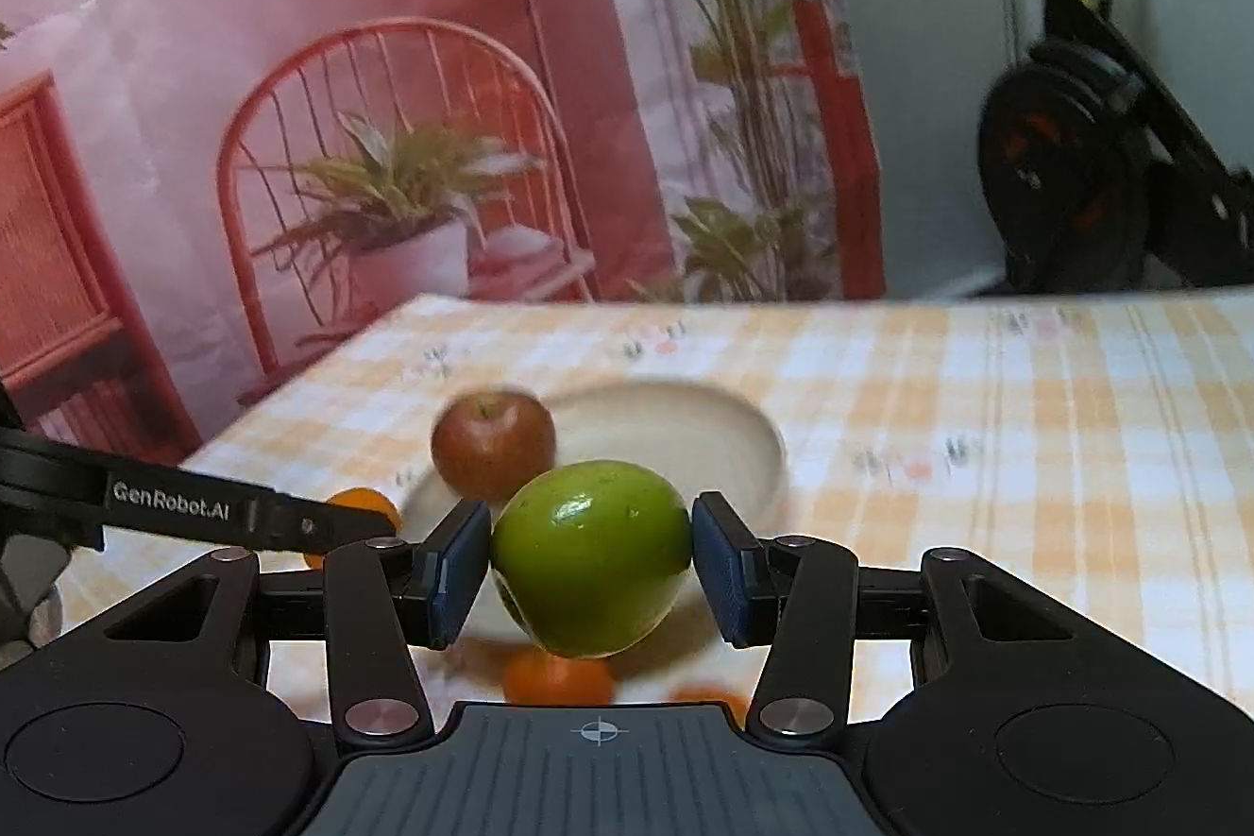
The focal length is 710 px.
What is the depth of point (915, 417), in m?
0.352
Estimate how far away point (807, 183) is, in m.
0.978
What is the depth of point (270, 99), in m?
0.671
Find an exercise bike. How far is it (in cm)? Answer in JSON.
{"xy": [1097, 177], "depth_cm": 99.6}
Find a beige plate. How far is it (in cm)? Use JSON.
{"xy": [699, 436], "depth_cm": 37.5}
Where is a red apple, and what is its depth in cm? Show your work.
Location: (494, 436)
Endpoints: (443, 478), (542, 404)
Apparent size = sqrt((542 - 443)**2 + (478 - 404)**2) = 124 px
Real size ~ 6.5 cm
Distance from the camera = focal length * real size / apparent size = 710 * 6.5 / 124 = 37.2 cm
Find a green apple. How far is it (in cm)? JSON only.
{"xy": [594, 543], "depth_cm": 12.5}
